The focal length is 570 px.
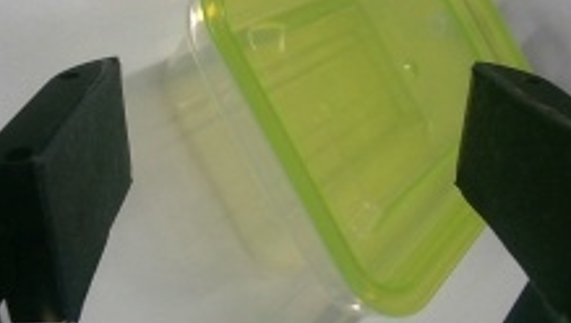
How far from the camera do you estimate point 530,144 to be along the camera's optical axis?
3.59 inches

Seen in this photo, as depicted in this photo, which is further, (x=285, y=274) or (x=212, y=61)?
(x=285, y=274)

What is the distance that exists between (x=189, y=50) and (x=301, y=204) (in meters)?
0.08

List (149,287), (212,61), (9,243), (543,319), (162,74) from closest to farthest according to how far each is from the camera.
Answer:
(9,243) → (212,61) → (149,287) → (162,74) → (543,319)

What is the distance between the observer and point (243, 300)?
0.18m

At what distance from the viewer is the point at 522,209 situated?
94 mm

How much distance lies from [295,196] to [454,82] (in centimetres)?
12.9

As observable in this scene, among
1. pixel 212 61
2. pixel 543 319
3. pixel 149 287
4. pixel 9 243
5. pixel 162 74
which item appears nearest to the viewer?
pixel 9 243

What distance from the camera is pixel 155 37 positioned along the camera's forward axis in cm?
18.4

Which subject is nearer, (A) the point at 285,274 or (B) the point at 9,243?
(B) the point at 9,243

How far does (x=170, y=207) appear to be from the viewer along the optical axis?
17.1 centimetres

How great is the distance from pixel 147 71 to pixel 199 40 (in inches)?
1.76

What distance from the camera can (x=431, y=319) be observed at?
23.5 cm

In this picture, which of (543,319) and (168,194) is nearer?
(168,194)

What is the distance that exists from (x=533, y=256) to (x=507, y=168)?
1.5 centimetres

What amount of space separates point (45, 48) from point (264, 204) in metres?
0.09

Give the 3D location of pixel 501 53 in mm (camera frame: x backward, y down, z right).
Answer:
(-238, -46, 90)

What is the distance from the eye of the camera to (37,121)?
0.261 feet

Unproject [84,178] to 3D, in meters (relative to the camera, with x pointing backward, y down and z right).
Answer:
(-0.087, 0.003, -0.031)

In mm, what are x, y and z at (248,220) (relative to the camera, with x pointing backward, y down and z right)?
(-189, 19, -12)

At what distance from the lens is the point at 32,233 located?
7.3 centimetres

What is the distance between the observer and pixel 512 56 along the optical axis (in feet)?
0.79

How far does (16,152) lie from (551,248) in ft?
0.25
